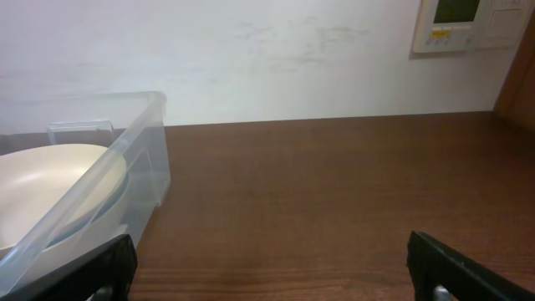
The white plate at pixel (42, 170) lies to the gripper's left.
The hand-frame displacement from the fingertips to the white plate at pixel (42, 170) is 30.5 cm left, 10.7 cm down and 24.6 cm forward.
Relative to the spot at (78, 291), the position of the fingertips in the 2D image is higher.
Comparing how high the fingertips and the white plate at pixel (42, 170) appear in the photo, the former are lower.
